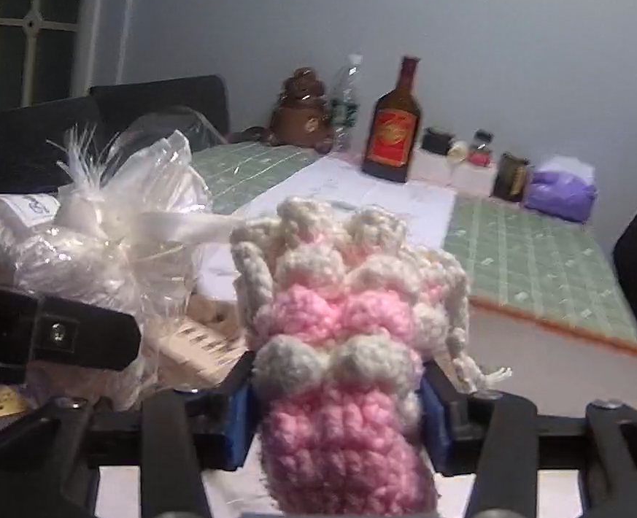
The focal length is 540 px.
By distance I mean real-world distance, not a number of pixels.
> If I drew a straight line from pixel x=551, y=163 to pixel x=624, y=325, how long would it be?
Pixel x=624, y=325 lies at a distance from pixel x=551, y=163 of about 53.4 cm.
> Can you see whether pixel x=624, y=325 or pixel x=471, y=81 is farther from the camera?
Between pixel x=624, y=325 and pixel x=471, y=81, the object deeper in the scene is pixel x=471, y=81.
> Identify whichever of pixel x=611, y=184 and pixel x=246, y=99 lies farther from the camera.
Between pixel x=611, y=184 and pixel x=246, y=99, the object deeper in the scene is pixel x=246, y=99.
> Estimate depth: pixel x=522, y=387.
Pixel x=522, y=387 has a depth from the camera of 40.0 cm.
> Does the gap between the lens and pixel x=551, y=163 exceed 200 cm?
No.
